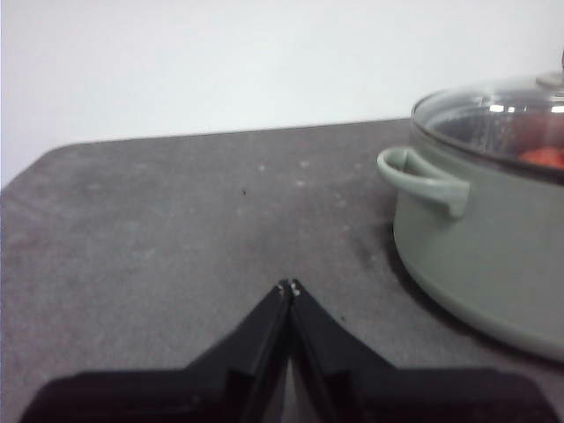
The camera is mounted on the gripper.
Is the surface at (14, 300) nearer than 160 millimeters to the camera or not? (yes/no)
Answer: No.
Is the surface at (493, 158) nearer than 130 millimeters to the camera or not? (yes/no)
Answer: No.
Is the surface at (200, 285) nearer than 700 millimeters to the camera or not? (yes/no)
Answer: Yes.
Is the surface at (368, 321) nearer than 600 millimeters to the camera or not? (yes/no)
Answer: Yes.
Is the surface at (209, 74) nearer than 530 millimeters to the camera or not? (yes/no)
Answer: No.
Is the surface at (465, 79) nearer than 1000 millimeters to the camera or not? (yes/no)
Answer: Yes.
